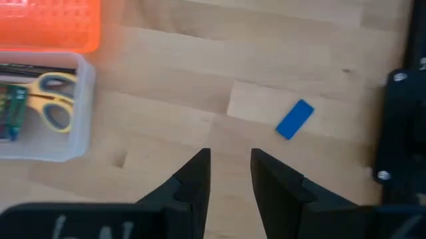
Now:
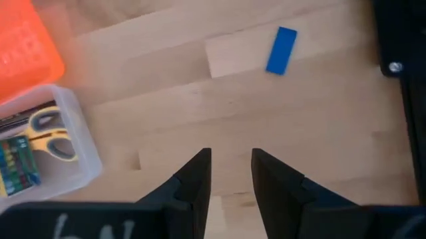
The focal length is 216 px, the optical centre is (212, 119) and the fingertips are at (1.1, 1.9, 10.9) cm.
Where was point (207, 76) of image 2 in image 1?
[222, 111]
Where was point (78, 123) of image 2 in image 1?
[86, 99]
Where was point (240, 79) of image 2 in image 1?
[250, 127]
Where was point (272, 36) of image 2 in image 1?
[292, 104]
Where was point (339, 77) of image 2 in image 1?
[334, 163]
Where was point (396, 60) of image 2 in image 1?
[386, 170]
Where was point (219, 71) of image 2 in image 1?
[235, 112]
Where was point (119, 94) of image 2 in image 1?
[136, 91]
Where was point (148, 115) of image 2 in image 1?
[153, 121]
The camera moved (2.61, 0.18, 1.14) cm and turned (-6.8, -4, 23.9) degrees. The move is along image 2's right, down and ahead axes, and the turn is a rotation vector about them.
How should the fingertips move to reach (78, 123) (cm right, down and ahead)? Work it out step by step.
Same point in image 1: (86, 99)
Lens distortion: small
Corrected for the turn = (86, 99) rotated by (6.8, 4, -23.9) degrees = (102, 123)
Parallax in x = 102 - 78 = 24 px
Pixels from centre = 102 - 212 = -110 px
Depth = (focal length * move right - pixels from centre * move ahead) / parallax = (216 * 2.61 - (-110) * 1.14) / 24 = (563.76 - (-125.4)) / 24 = 689.16 / 24 = 28.7 cm
Right of the camera ≈ -17.9 cm
Down from the camera ≈ 0.4 cm
From the fingertips = (right, down, depth) - fingertips = (-17.9, 0.4, 28.7) - (1.1, 1.9, 10.9) = (-19.0, -1.5, 17.8) cm
Is that point where the fingertips would close? no
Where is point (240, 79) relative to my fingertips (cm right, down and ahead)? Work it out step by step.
Same point in image 1: (250, 127)
Lens distortion: small
Corrected for the turn = (250, 127) rotated by (6.8, 4, -23.9) degrees = (260, 82)
Parallax in x = 260 - 240 = 20 px
Pixels from centre = 260 - 212 = 48 px
Depth = (focal length * move right - pixels from centre * move ahead) / parallax = (216 * 2.61 - 48 * 1.14) / 20 = (563.76 - 54.72) / 20 = 509.04 / 20 = 25.5 cm
Right of the camera = (x - centre x) * depth / focal length = (240 - 212) * 25.5 / 216 = 3.3 cm
Down from the camera = (y - centre y) * depth / focal length = (79 - 119) * 25.5 / 216 = -4.7 cm
From the fingertips = (right, down, depth) - fingertips = (3.3, -4.7, 25.5) - (1.1, 1.9, 10.9) = (2.2, -6.6, 14.6) cm
Is that point where the fingertips would close? no
